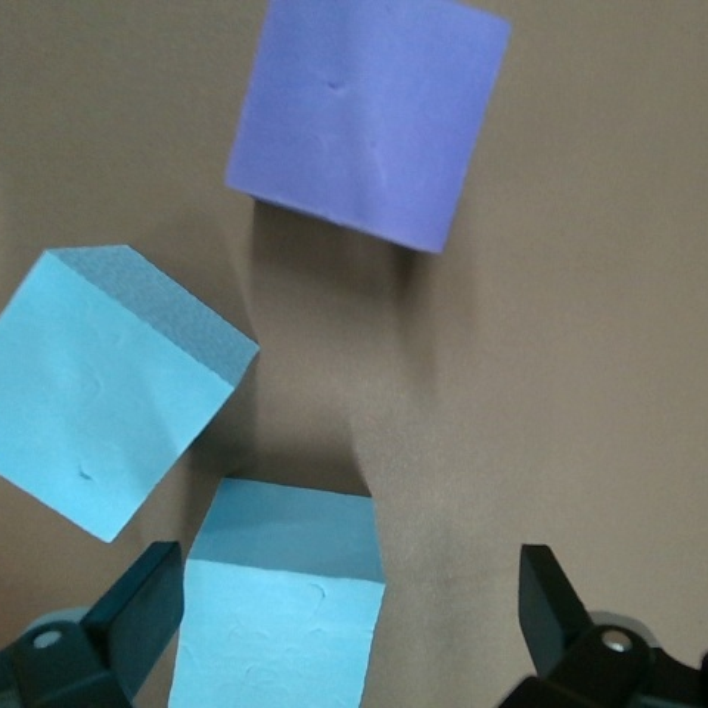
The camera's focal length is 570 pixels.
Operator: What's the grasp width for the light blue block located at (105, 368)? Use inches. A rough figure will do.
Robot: About 2 inches across.
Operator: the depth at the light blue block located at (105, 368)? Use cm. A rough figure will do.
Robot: 15 centimeters from the camera.
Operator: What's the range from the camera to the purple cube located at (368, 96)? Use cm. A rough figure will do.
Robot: About 14 centimeters.
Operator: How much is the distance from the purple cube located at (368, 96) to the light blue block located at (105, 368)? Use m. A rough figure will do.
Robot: approx 0.10 meters
